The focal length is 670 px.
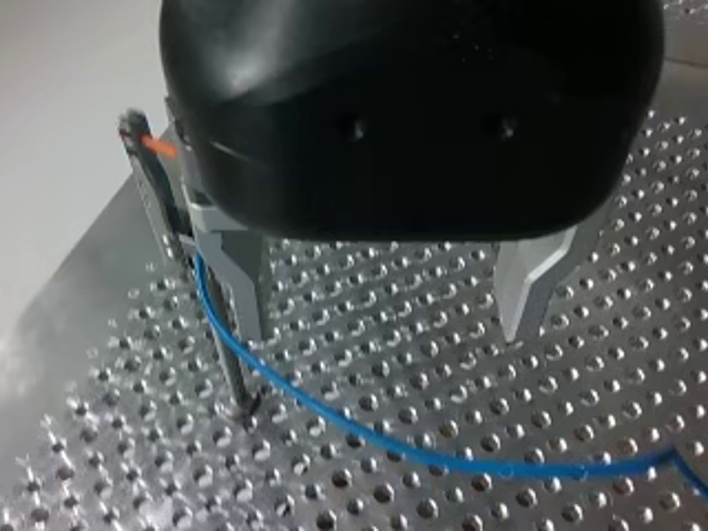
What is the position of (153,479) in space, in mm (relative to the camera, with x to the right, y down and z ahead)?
(-92, 98, 304)

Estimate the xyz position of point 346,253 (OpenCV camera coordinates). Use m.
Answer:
(-0.004, -0.007, 0.388)

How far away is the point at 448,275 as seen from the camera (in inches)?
14.90

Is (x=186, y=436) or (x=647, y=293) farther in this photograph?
(x=647, y=293)

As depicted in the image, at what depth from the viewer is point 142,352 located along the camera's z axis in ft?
1.132

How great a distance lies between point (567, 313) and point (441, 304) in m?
0.067

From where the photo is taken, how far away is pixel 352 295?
36.9 cm

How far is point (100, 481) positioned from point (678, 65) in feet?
1.550

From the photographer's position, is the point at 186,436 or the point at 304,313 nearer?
the point at 186,436

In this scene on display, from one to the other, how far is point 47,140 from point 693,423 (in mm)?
429

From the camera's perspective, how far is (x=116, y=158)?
17.69 inches

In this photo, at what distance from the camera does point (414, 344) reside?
350mm

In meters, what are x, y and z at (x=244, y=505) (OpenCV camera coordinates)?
(-0.049, 0.107, 0.296)

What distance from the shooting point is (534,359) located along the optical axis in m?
0.346

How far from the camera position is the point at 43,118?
479 millimetres

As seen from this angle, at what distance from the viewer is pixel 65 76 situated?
513 mm

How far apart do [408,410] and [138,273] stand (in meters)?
0.170

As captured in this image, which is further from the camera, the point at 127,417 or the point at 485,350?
the point at 485,350

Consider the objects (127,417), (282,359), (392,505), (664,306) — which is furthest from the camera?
(664,306)

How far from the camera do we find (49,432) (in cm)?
31.7

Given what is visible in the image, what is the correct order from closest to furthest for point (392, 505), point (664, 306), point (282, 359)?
point (392, 505) → point (282, 359) → point (664, 306)

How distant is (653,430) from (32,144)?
0.420m

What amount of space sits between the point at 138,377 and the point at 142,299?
4.9 cm
